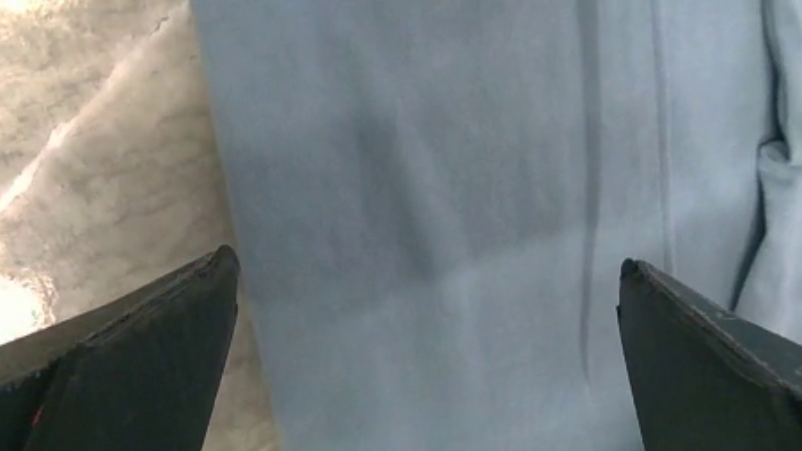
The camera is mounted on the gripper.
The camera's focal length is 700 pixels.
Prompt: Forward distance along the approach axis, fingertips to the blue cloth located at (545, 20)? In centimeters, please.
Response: Approx. 8.3 cm.

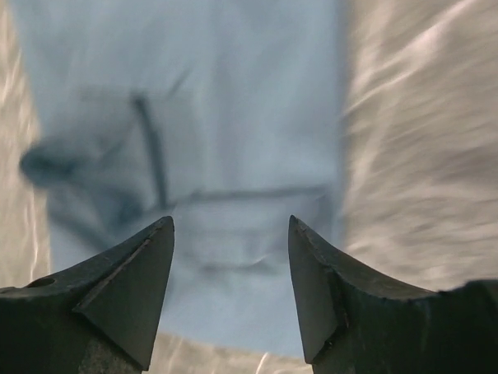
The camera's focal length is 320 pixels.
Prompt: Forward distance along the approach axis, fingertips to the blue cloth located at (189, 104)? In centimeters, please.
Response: Approx. 11.5 cm.

